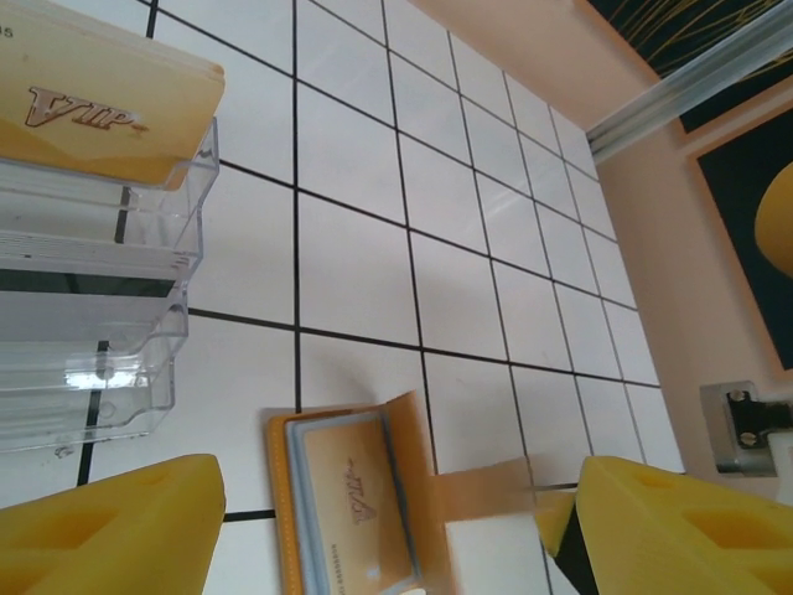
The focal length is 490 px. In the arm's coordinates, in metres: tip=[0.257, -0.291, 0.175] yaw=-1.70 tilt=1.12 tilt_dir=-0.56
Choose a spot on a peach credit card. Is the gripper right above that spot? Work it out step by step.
Peach credit card: at (105, 102)
Where the gripper would land: (141, 523)
Gap right in the picture ≈ -0.066 m
Gap up in the picture ≈ 0.112 m
Picture right, in the arm's axes = (cos(yaw), sin(yaw)) = (cos(-1.70), sin(-1.70)) = (-0.129, -0.992)
Picture up, in the arm's axes = (-sin(yaw), cos(yaw)) = (0.992, -0.129)
Move = gap right · picture right + gap up · picture up = -0.066 · (-0.129, -0.992) + 0.112 · (0.992, -0.129) = (0.120, 0.051) m
Goal = tip + move = (0.257, -0.291) + (0.120, 0.051) = (0.377, -0.240) m
Length of the move = √(0.120² + 0.051²) = 0.130 m
Lined up (within 0.02 m)? 0.130 ≥ 0.02, so no
